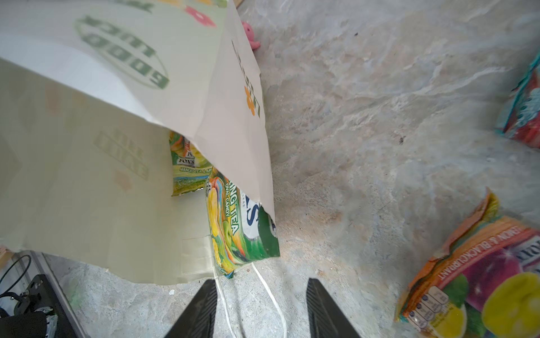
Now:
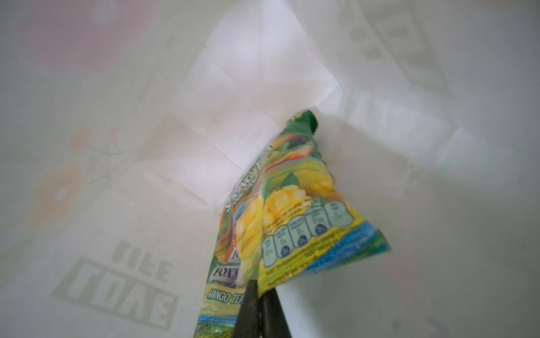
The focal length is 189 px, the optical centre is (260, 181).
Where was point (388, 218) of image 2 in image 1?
[281, 193]
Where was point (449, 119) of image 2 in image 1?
[325, 151]
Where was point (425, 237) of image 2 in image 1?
[293, 206]
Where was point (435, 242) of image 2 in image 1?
[297, 209]
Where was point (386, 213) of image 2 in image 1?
[282, 189]
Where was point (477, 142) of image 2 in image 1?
[330, 166]
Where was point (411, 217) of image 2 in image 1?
[291, 195]
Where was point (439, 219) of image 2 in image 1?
[302, 198]
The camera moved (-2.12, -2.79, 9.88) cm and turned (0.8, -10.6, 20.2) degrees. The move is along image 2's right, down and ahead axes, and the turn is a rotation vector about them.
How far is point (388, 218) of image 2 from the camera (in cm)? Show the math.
In image 1: (281, 193)
Lens distortion: small
With the camera's turn undone = (281, 193) rotated by (-0.8, 10.6, -20.2) degrees = (320, 182)
Parallax in x = 320 - 388 = -68 px
Pixels from centre = 320 - 260 = 60 px
Depth = (focal length * move right - pixels from centre * move ahead) / parallax = (189 * (-2.12) - 60 * 9.88) / (-68) = (-400.68 - 592.8) / (-68) = -993.48 / (-68) = 14.6 cm
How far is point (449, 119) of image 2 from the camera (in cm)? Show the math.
In image 1: (325, 151)
Lens distortion: small
With the camera's turn undone = (325, 151) rotated by (-0.8, 10.6, -20.2) degrees = (351, 123)
Parallax in x = 351 - 449 = -98 px
Pixels from centre = 351 - 260 = 91 px
Depth = (focal length * move right - pixels from centre * move ahead) / parallax = (189 * (-2.12) - 91 * 9.88) / (-98) = (-400.68 - 899.08) / (-98) = -1299.76 / (-98) = 13.3 cm
